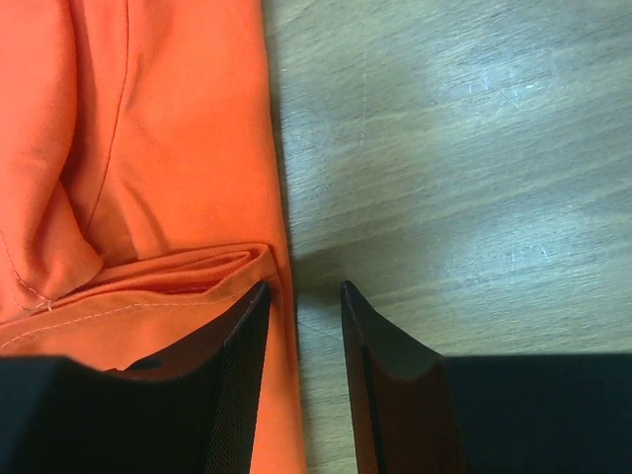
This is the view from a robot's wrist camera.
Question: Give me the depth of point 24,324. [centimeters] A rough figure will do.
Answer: 17 centimeters

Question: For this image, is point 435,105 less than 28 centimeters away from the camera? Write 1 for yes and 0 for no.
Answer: 1

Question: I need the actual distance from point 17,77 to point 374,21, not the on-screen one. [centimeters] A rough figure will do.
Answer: 13 centimeters

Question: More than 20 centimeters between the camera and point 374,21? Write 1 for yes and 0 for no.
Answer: 0

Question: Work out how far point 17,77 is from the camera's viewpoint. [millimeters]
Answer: 135 millimeters

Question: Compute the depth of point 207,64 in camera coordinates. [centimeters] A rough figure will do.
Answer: 13 centimeters

